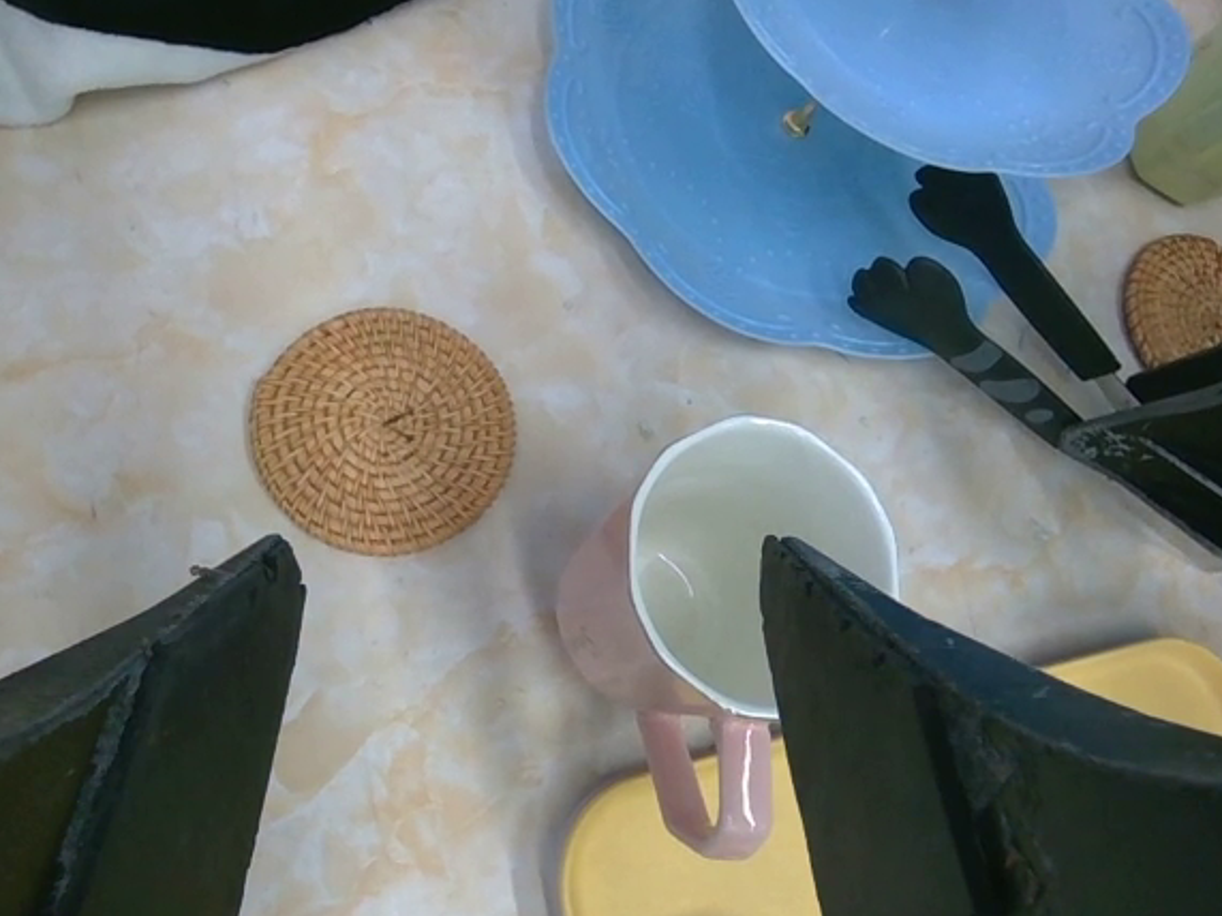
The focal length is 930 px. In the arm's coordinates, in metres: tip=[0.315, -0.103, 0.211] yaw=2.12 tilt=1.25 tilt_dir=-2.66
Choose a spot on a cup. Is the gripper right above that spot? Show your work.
Cup: at (750, 482)
Spot straight below the gripper: (418, 696)
Error right in the picture ≈ 0.094 m
Error up in the picture ≈ 0.057 m
Picture right, in the arm's axes = (cos(yaw), sin(yaw)) = (cos(2.12), sin(2.12)) = (-0.522, 0.853)
Picture up, in the arm's axes = (-sin(yaw), cos(yaw)) = (-0.853, -0.522)
Move = error right × picture right + error up × picture up = 0.094 × (-0.522, 0.853) + 0.057 × (-0.853, -0.522) = (-0.098, 0.050) m
Target = tip + move = (0.315, -0.103) + (-0.098, 0.050) = (0.217, -0.053) m
Distance to move = √((-0.098)² + 0.050²) = 0.110 m
Lined up (within 0.02 m)? 0.110 ≥ 0.02, so no
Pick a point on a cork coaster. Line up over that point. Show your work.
Cork coaster: at (377, 403)
Spot straight below the gripper: (418, 696)
Error right in the picture ≈ -0.021 m
Error up in the picture ≈ 0.107 m
Picture right, in the arm's axes = (cos(yaw), sin(yaw)) = (cos(2.12), sin(2.12)) = (-0.522, 0.853)
Picture up, in the arm's axes = (-sin(yaw), cos(yaw)) = (-0.853, -0.522)
Move = error right × picture right + error up × picture up = -0.021 × (-0.522, 0.853) + 0.107 × (-0.853, -0.522) = (-0.080, -0.074) m
Target = tip + move = (0.315, -0.103) + (-0.080, -0.074) = (0.235, -0.177) m
Distance to move = √((-0.080)² + (-0.074)²) = 0.109 m
Lined up before the move (within 0.02 m)? 0.109 ≥ 0.02, so no
